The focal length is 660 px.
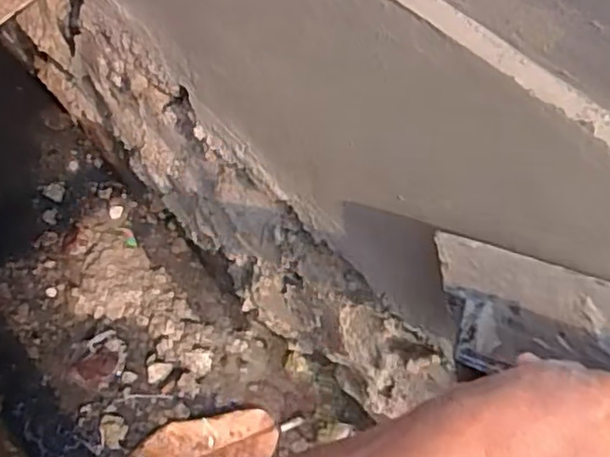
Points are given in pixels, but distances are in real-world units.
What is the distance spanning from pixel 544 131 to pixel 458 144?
0.179 ft

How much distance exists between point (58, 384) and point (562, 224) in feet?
2.289

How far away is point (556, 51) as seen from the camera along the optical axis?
320 mm

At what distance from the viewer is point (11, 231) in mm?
937

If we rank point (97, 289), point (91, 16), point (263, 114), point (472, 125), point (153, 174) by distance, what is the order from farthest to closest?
point (97, 289)
point (153, 174)
point (91, 16)
point (263, 114)
point (472, 125)

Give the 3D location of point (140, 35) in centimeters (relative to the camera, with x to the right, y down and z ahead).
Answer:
(-15.5, -18.2, 59.1)

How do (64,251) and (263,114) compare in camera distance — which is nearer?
(263,114)

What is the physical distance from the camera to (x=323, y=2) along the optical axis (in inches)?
15.33

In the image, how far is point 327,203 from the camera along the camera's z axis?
0.522 metres

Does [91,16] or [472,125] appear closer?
[472,125]

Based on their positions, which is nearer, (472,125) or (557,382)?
(557,382)

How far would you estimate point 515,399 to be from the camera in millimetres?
312

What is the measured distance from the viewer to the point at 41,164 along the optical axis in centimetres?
99.4

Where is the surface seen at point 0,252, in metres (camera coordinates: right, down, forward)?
(-0.447, 0.036, 0.924)

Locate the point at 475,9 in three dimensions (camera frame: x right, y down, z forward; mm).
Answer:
(86, -112, 339)

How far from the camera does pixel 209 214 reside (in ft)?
2.334

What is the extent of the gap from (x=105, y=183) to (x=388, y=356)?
0.572 meters

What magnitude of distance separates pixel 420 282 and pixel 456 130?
0.146m

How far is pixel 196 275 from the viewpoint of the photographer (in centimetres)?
94.6

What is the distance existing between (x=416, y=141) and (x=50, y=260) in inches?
26.98

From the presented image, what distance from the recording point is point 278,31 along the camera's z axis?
17.44 inches

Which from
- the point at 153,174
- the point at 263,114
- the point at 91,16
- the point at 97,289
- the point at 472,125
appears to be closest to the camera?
the point at 472,125

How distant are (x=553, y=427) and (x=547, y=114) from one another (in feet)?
0.458
